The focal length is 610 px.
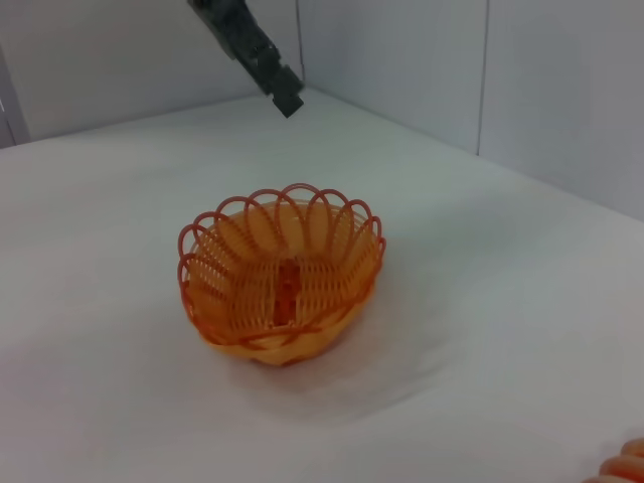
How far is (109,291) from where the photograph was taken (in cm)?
47.2

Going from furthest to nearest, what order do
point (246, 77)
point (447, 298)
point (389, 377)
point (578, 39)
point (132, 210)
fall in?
1. point (246, 77)
2. point (132, 210)
3. point (578, 39)
4. point (447, 298)
5. point (389, 377)

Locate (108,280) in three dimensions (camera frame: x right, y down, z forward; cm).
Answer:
(-17.6, 3.0, 48.8)

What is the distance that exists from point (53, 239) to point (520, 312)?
1.338 feet

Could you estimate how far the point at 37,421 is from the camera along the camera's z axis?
13.85 inches

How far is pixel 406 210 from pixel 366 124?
261 millimetres

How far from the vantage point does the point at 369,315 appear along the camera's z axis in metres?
0.42

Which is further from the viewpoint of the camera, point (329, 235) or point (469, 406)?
point (329, 235)

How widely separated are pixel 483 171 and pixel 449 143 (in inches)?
3.29

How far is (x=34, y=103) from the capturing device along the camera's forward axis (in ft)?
2.65

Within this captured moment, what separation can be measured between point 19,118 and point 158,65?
195 mm

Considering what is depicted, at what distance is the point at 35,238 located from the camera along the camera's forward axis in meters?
0.56

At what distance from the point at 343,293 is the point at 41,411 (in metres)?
0.20

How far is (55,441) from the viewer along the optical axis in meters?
0.34

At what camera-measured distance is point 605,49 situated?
0.48 metres

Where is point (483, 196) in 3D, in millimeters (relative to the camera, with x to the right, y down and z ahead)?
(145, -43, 571)

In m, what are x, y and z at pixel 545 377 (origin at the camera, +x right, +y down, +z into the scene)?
(0.125, 0.078, 0.354)

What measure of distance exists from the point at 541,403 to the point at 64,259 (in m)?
0.40

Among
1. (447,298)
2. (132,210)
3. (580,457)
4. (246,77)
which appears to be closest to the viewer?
(580,457)

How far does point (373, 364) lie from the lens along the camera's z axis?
0.38 meters

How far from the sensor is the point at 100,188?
0.66 m

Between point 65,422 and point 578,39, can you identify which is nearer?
point 65,422
